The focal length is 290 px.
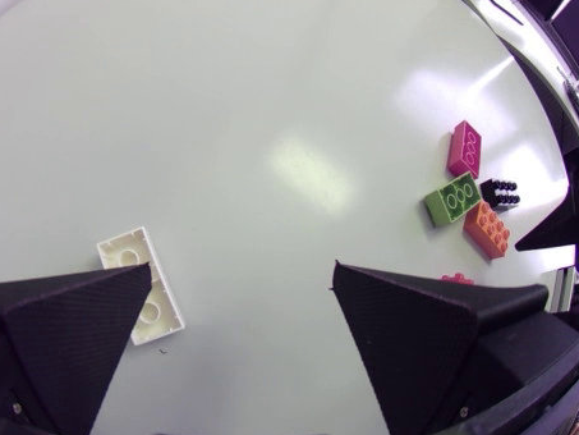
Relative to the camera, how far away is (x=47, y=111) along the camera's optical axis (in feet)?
0.533

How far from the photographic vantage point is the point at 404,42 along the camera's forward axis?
0.308 m

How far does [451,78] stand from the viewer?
0.321 meters

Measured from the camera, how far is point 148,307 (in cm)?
14.5

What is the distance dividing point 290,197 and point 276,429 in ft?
0.550

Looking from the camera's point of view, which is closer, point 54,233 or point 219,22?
point 54,233

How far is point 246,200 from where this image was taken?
0.196 metres

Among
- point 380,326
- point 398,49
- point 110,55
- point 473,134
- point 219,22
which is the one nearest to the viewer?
point 380,326

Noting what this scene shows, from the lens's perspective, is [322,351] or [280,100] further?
[280,100]

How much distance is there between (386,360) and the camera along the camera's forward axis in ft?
0.254

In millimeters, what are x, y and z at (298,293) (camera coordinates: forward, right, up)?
(192, 7, -51)

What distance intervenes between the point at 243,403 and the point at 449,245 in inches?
8.52

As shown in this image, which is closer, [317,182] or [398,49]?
[317,182]

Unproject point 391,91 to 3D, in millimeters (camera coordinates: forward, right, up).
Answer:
(269, 111, 126)

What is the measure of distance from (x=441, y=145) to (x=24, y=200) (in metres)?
0.381

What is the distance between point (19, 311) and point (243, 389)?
0.163 meters

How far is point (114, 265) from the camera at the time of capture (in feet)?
0.505

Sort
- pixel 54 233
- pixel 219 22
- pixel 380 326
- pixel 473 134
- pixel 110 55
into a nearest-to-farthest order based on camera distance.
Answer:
pixel 380 326 < pixel 54 233 < pixel 110 55 < pixel 219 22 < pixel 473 134

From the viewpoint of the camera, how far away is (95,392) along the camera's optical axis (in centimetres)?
6.0

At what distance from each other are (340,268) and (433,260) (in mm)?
166

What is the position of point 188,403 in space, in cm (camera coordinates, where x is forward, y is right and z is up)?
(15.3, -5.9, -12.3)

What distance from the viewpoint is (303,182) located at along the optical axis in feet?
0.695

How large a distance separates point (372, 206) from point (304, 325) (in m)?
0.104
